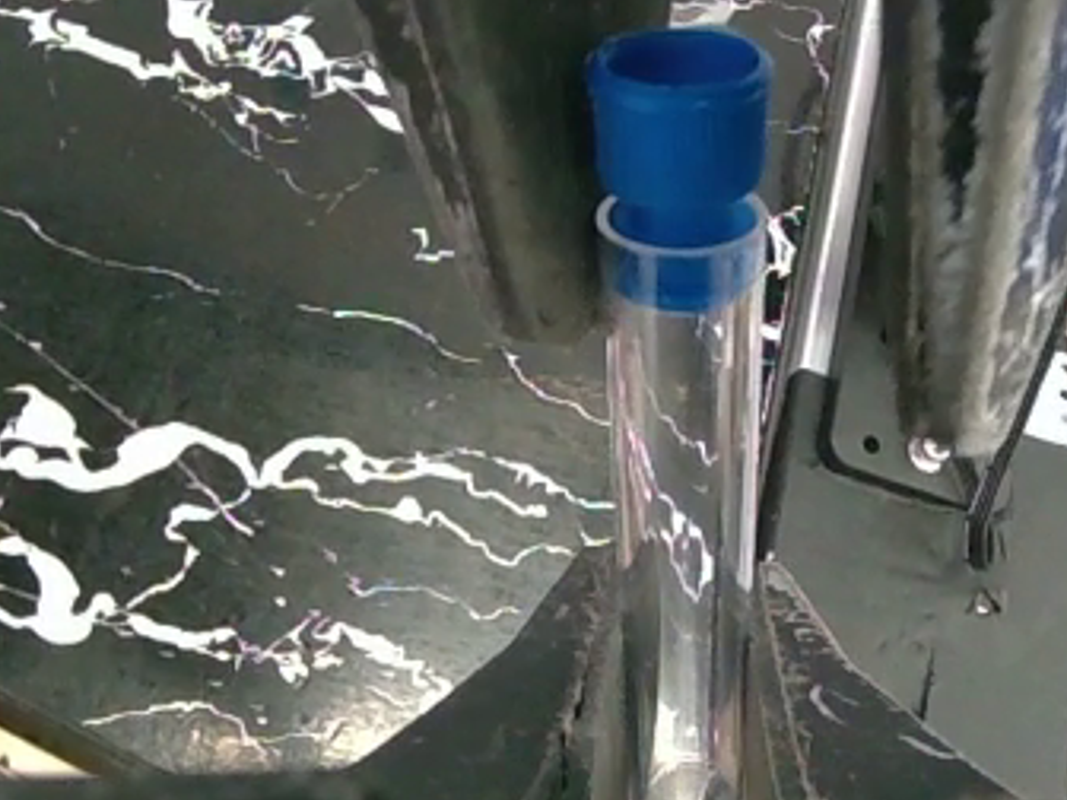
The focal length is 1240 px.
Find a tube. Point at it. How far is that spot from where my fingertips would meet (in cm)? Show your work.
Where the fingertips would meet: pixel (696, 591), depth ≈ 14.9 cm
Tube: pixel (677, 87), depth ≈ 8.3 cm
Ahead = object depth - fingertip depth = 8.3 - 14.9 = -6.6 cm
Right of the fingertips ≈ 0.0 cm
Down from the fingertips ≈ -4.2 cm
Straight-line distance = sqrt(ahead^2 + right^2 + down^2) = sqrt((-6.6)^2 + 0.0^2 + (-4.2)^2) = 7.8 cm
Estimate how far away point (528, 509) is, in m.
0.369
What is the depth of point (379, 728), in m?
0.336
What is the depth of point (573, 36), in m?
0.088
